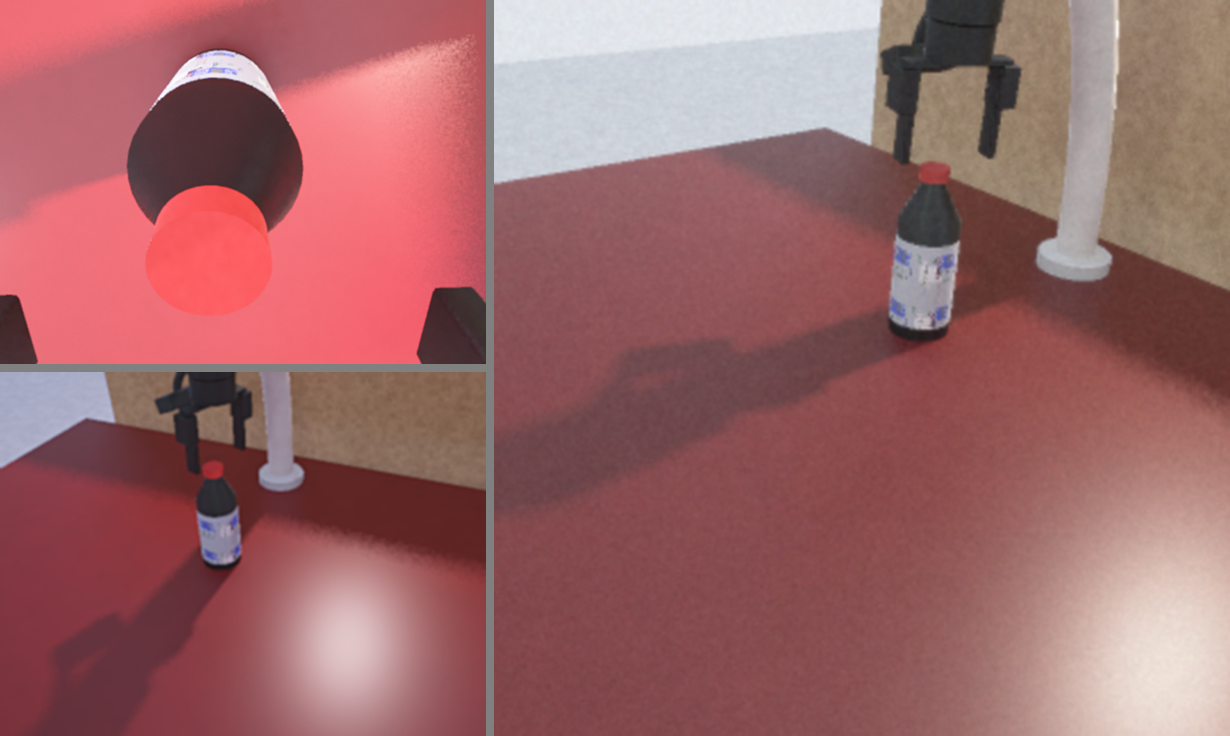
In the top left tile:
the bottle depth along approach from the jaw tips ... 40 mm
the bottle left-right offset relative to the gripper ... Left: 2 mm
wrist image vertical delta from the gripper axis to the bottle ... Up: 25 mm
